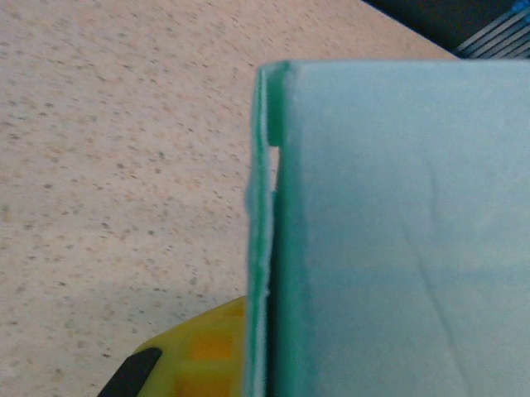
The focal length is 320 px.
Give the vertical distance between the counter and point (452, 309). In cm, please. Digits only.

17.4

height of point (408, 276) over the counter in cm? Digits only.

17.2

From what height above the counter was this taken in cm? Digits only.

19.9

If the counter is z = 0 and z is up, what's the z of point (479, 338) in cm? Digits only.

17.6

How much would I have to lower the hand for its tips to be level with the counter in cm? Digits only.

11.3

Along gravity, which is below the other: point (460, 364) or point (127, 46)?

point (127, 46)

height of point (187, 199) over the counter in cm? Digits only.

0.0

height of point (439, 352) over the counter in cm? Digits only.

17.3

